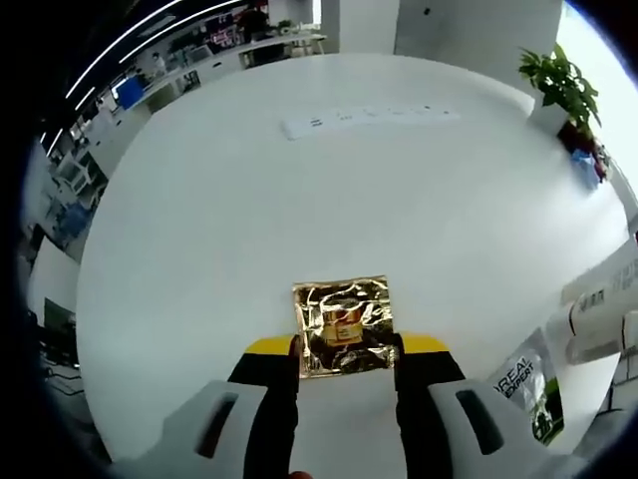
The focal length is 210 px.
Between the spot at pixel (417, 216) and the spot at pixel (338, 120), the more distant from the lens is the spot at pixel (338, 120).
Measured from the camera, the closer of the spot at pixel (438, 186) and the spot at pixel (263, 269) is the spot at pixel (263, 269).
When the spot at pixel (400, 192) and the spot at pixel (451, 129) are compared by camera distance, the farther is the spot at pixel (451, 129).
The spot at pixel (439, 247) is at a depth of 6.3 inches.
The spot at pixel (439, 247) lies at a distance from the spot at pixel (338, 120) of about 8.4 inches.
